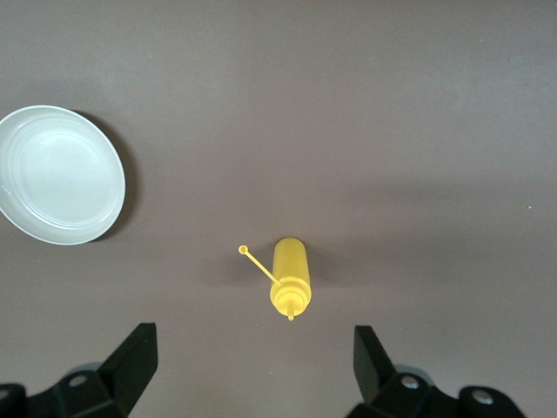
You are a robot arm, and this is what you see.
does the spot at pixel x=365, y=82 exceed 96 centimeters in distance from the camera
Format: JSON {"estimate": false}
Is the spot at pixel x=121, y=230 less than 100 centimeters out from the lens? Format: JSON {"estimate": true}
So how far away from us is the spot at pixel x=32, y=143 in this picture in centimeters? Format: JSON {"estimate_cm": 47.6}
